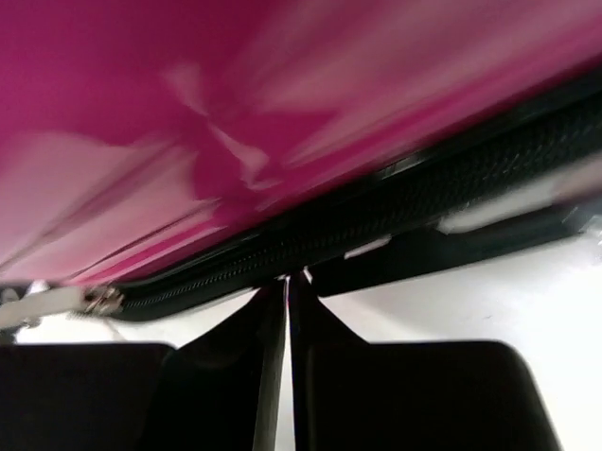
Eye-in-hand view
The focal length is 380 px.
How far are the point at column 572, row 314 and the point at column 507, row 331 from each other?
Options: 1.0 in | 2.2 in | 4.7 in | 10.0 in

1.0 in

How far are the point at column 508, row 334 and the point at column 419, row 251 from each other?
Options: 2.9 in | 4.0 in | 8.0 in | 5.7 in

2.9 in

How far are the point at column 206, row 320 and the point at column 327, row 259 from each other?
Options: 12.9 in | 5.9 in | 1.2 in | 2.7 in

5.9 in

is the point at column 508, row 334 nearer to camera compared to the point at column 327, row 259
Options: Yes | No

No

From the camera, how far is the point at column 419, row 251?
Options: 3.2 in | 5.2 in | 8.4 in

5.2 in

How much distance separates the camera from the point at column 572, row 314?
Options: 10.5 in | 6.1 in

6.1 in

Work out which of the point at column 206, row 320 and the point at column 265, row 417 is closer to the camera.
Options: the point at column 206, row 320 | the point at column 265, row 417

the point at column 265, row 417

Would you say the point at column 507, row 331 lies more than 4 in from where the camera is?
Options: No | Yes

Yes

